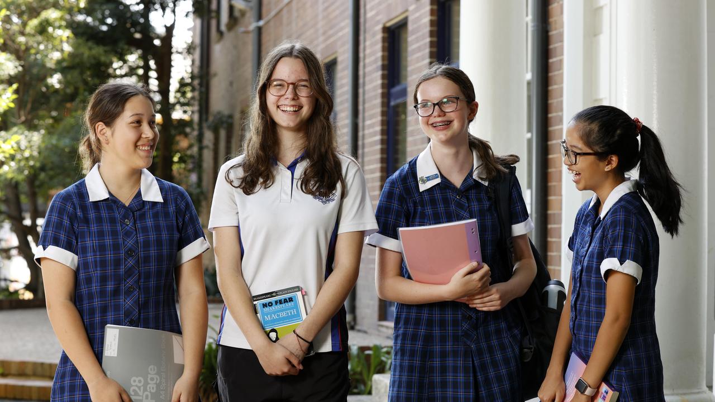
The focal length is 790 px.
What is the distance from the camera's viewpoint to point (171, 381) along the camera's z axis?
2.54 meters

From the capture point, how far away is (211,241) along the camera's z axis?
16.6m

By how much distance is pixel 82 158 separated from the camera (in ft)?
9.25

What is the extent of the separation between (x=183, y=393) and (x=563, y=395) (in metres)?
1.24

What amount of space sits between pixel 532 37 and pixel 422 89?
3.29m

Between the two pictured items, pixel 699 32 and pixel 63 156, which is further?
pixel 63 156

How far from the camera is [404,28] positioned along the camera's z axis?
895 centimetres

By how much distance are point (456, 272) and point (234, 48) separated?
1430 cm

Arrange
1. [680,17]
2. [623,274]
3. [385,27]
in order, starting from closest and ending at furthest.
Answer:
[623,274], [680,17], [385,27]

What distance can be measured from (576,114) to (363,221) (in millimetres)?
813

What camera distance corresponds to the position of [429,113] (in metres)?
2.73

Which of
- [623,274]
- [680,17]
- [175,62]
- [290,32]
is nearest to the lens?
[623,274]

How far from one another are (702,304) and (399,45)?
5.97 m

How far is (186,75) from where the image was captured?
53.8ft

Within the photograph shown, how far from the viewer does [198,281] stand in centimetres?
272

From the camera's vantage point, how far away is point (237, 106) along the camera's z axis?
1587 centimetres

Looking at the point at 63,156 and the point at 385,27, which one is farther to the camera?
the point at 63,156

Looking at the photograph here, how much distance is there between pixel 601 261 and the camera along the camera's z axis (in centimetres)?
252

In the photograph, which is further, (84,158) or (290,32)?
(290,32)

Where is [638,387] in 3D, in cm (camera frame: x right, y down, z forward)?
(88, 58, 247)

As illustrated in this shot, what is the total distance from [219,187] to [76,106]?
1257 cm

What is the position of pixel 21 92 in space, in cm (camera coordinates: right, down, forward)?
(-586, -188, 1371)

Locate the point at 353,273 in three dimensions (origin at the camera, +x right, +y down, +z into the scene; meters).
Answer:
(-0.01, 0.24, 2.60)
